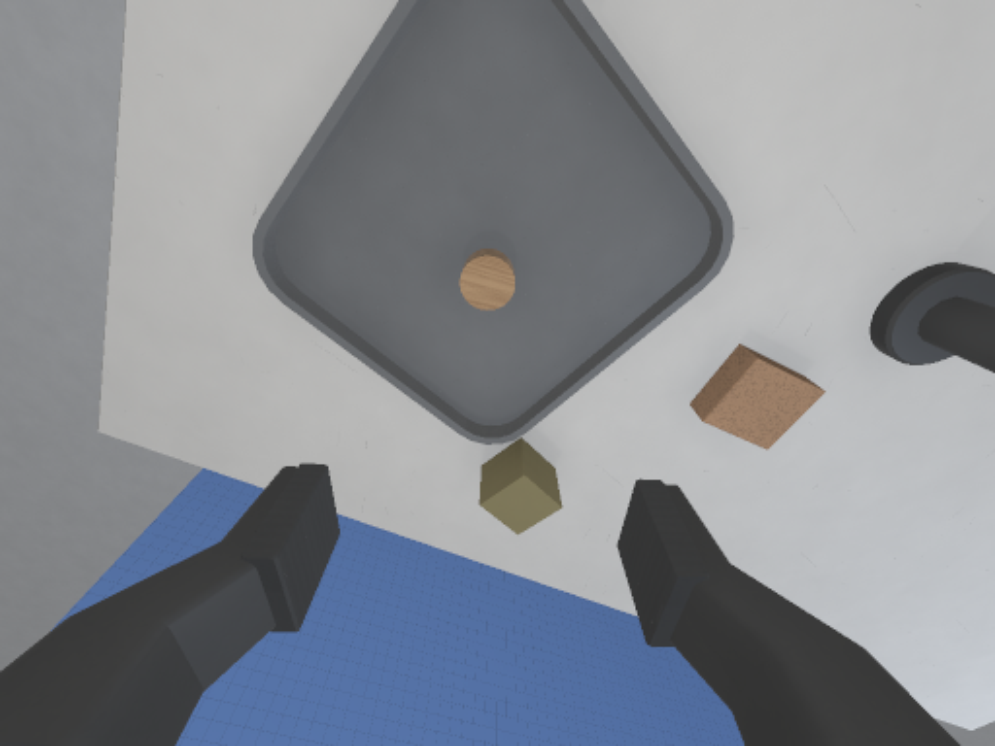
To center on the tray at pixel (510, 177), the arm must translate right.
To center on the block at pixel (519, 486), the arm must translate right.
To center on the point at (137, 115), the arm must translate left.
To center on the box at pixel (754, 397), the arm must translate right.
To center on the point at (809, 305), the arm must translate right.
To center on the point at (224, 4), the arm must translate left.
